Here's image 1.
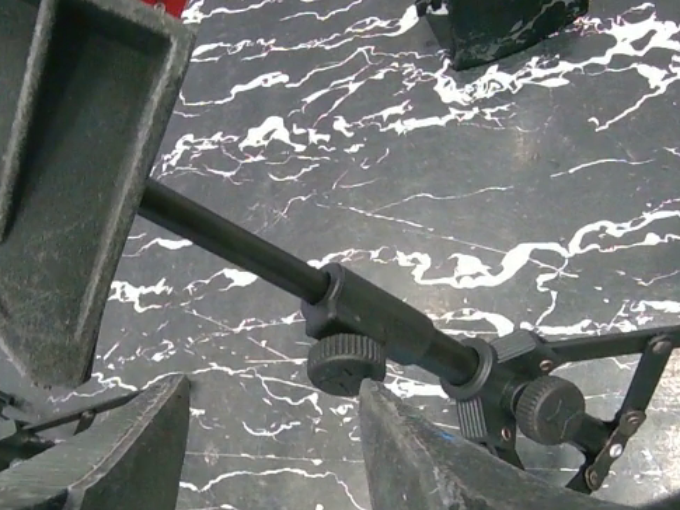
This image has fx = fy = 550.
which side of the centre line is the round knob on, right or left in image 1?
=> right
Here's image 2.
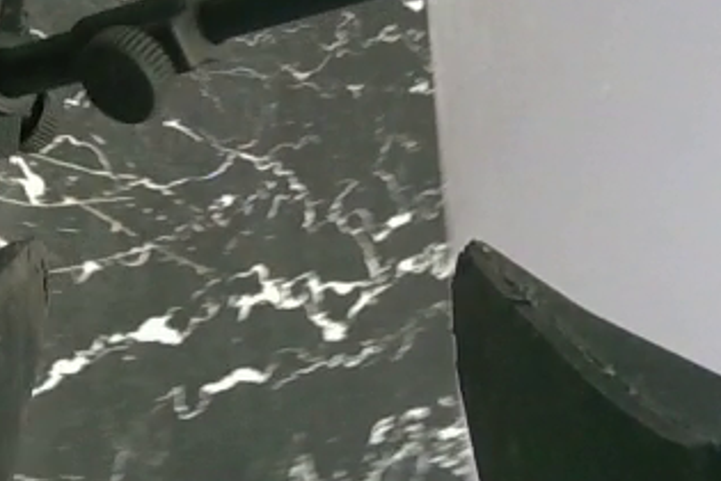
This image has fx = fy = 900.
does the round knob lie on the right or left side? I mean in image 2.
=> left
